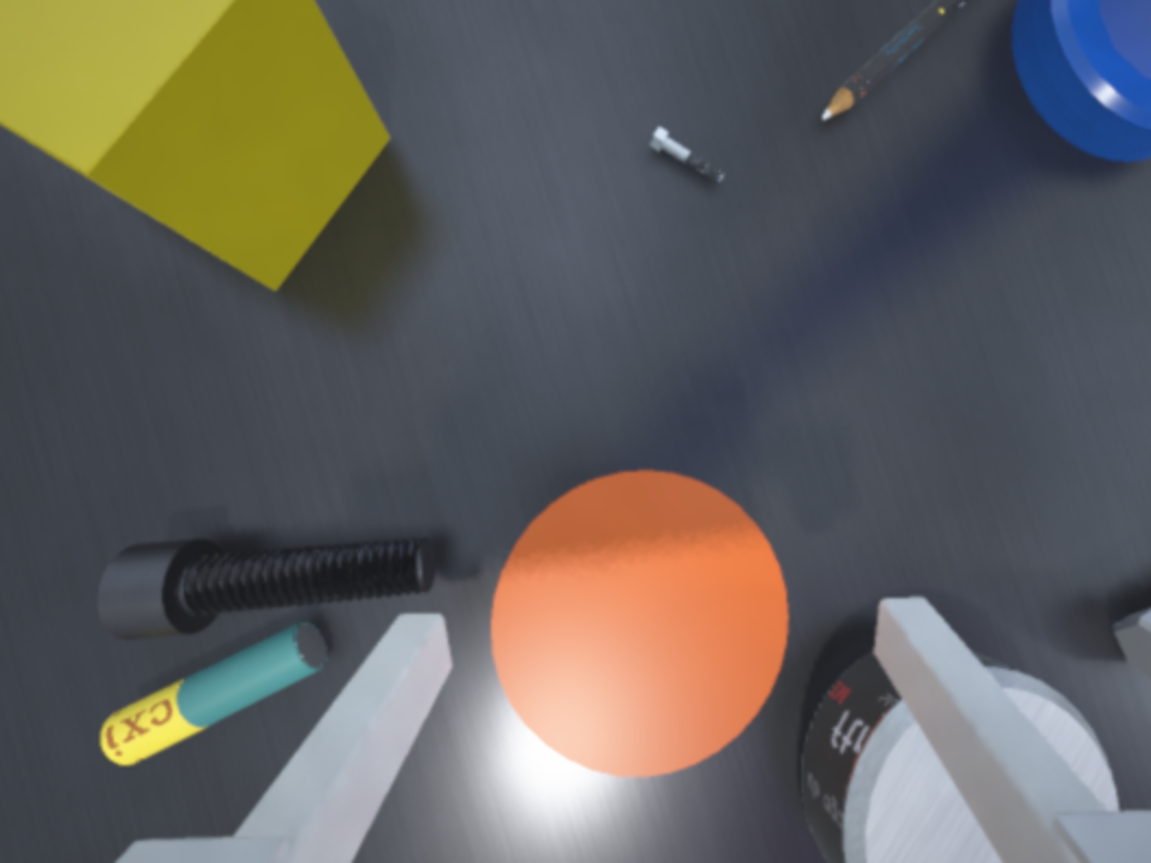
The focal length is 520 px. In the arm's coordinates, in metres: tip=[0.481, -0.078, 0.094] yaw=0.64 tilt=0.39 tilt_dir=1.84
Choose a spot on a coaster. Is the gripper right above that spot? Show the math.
Coaster: pixel (638, 623)
Going straight down, the gripper lands at: (642, 598)
Offset right in the picture ≈ -0.002 m
Offset up in the picture ≈ -0.007 m
Picture right, in the arm's axes = (cos(yaw), sin(yaw)) = (cos(0.64), sin(0.64)) = (0.802, 0.597)
Picture up, in the arm's axes = (-sin(yaw), cos(yaw)) = (-0.597, 0.802)
Move = offset right × picture right + offset up × picture up = -0.002 × (0.802, 0.597) + (-0.007) × (-0.597, 0.802) = (0.003, -0.007) m
New position = tip + move = (0.481, -0.078) + (0.003, -0.007) = (0.484, -0.085) m
Length of the move = √(0.003² + (-0.007)²) = 0.008 m
Lined up (within 0.02 m)? 0.008 < 0.02, so yes
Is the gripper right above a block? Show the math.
Block: pixel (167, 71)
Going straight down, the gripper lands at: (642, 598)
Offset right in the picture ≈ -0.096 m
Offset up in the picture ≈ 0.120 m
Picture right, in the arm's axes = (cos(yaw), sin(yaw)) = (cos(0.64), sin(0.64)) = (0.802, 0.597)
Picture up, in the arm's axes = (-sin(yaw), cos(yaw)) = (-0.597, 0.802)
Move = offset right × picture right + offset up × picture up = -0.096 × (0.802, 0.597) + 0.120 × (-0.597, 0.802) = (-0.149, 0.039) m
New position = tip + move = (0.481, -0.078) + (-0.149, 0.039) = (0.332, -0.039) m
Length of the move = √((-0.149)² + 0.039²) = 0.154 m
Lined up (within 0.02 m)? 0.154 ≥ 0.02, so no
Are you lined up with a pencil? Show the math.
Pencil: pixel (911, 36)
Going straight down, the gripper lands at: (642, 598)
Offset right in the picture ≈ 0.105 m
Offset up in the picture ≈ 0.194 m
Picture right, in the arm's axes = (cos(yaw), sin(yaw)) = (cos(0.64), sin(0.64)) = (0.802, 0.597)
Picture up, in the arm's axes = (-sin(yaw), cos(yaw)) = (-0.597, 0.802)
Move = offset right × picture right + offset up × picture up = 0.105 × (0.802, 0.597) + 0.194 × (-0.597, 0.802) = (-0.032, 0.218) m
New position = tip + move = (0.481, -0.078) + (-0.032, 0.218) = (0.449, 0.140) m
Length of the move = √((-0.032)² + 0.218²) = 0.220 m
Lined up (within 0.02 m)? 0.220 ≥ 0.02, so no
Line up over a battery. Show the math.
Battery: pixel (212, 693)
Going straight down, the gripper lands at: (642, 598)
Offset right in the picture ≈ -0.116 m
Offset up in the picture ≈ -0.015 m
Picture right, in the arm's axes = (cos(yaw), sin(yaw)) = (cos(0.64), sin(0.64)) = (0.802, 0.597)
Picture up, in the arm's axes = (-sin(yaw), cos(yaw)) = (-0.597, 0.802)
Move = offset right × picture right + offset up × picture up = -0.116 × (0.802, 0.597) + (-0.015) × (-0.597, 0.802) = (-0.084, -0.081) m
New position = tip + move = (0.481, -0.078) + (-0.084, -0.081) = (0.397, -0.159) m
Length of the move = √((-0.084)² + (-0.081)²) = 0.117 m
Lined up before moving (within 0.02 m)? 0.117 ≥ 0.02, so no
